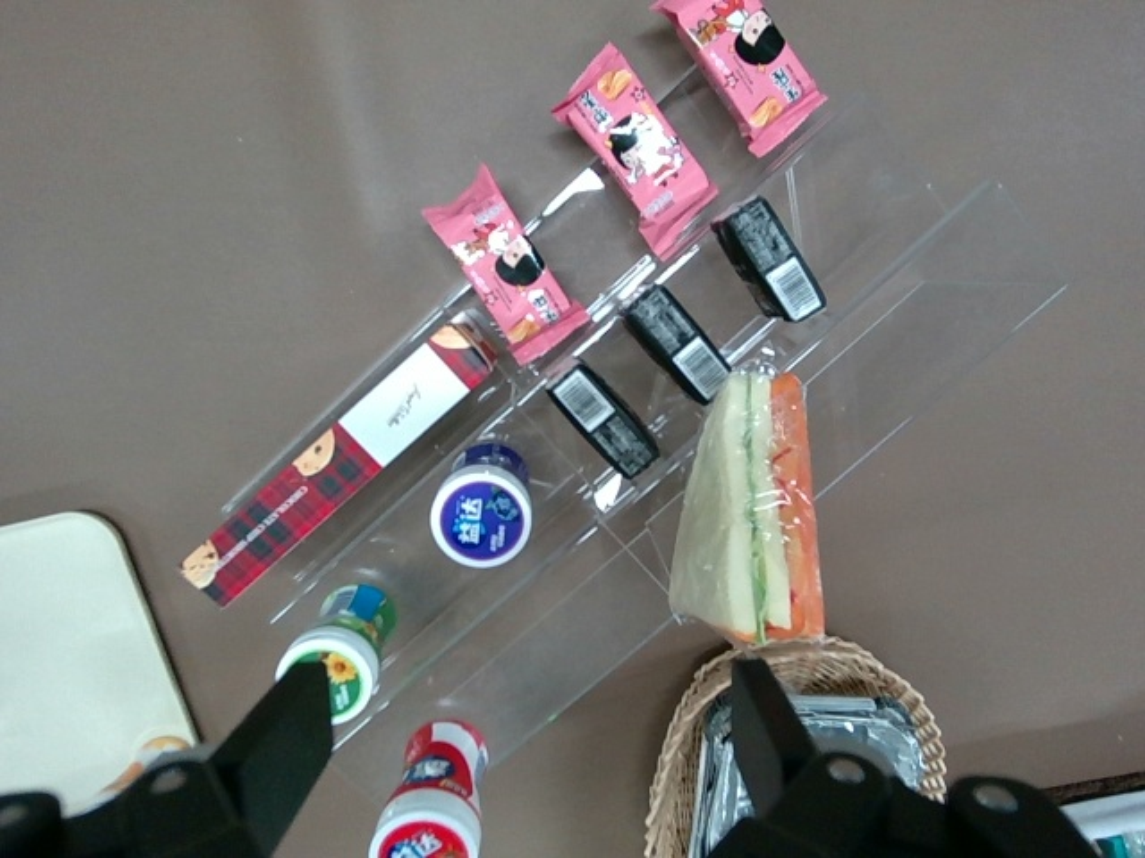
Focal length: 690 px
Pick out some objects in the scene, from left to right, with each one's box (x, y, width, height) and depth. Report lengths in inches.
1. white tray: [0, 513, 195, 302]; 22.3 in
2. red plaid cookie box: [181, 315, 315, 291]; 16.4 in
3. clear acrylic display stand: [270, 72, 794, 731]; 21.0 in
4. red labeled bottle: [369, 720, 119, 138]; 13.6 in
5. pink snack packet: [422, 164, 167, 201]; 17.7 in
6. black small box: [547, 363, 113, 116]; 15.6 in
7. pink snack packet: [551, 45, 166, 214]; 17.2 in
8. black small box: [623, 284, 107, 120]; 15.2 in
9. wicker basket: [644, 638, 302, 220]; 21.9 in
10. pink snack packet: [651, 0, 176, 157]; 17.0 in
11. wrapped sandwich: [669, 374, 156, 270]; 12.6 in
12. black small box: [712, 197, 115, 125]; 15.0 in

